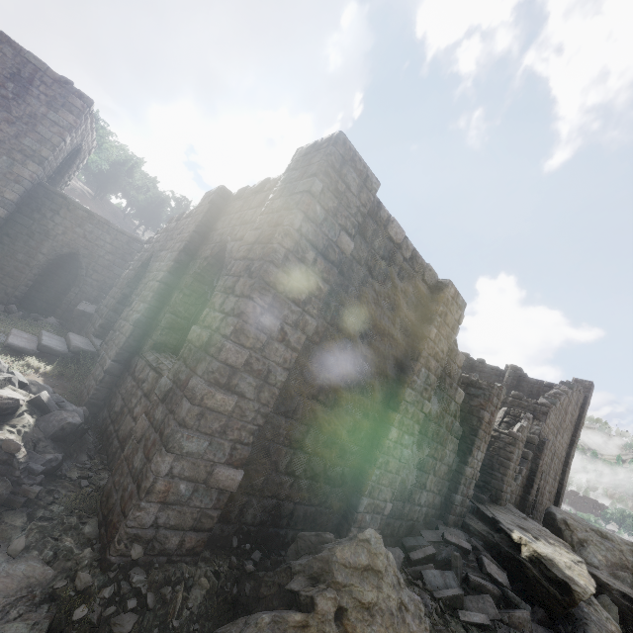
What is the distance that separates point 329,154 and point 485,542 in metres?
12.7

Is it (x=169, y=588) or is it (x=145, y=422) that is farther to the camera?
(x=145, y=422)

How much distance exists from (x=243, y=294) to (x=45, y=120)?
56.9ft

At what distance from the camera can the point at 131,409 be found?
260 inches

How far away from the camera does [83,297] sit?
16.8m

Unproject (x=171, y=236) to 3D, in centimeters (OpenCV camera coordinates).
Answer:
(-549, -302, 1199)

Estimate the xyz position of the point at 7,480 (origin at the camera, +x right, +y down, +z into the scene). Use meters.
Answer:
(-3.92, 2.08, 4.02)

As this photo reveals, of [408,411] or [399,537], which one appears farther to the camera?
[399,537]

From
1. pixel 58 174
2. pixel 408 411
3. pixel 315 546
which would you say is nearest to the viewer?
pixel 315 546

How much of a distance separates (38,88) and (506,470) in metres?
27.0

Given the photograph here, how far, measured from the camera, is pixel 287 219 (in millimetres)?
5129

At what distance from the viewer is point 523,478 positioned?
55.2 ft

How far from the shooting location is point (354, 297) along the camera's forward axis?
649 centimetres

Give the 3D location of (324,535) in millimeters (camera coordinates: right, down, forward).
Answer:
(138, 3588, 5184)

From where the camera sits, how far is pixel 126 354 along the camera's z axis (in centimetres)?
816

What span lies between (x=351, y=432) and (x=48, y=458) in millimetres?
5315

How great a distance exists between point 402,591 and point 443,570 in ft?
15.8

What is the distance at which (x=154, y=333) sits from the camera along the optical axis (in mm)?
7793

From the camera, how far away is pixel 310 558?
4.43 m

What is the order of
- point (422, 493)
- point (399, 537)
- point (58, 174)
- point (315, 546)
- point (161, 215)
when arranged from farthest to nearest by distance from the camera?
point (161, 215) → point (58, 174) → point (422, 493) → point (399, 537) → point (315, 546)

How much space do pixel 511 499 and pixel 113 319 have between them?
20401mm

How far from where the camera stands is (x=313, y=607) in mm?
3814

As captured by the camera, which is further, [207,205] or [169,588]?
[207,205]
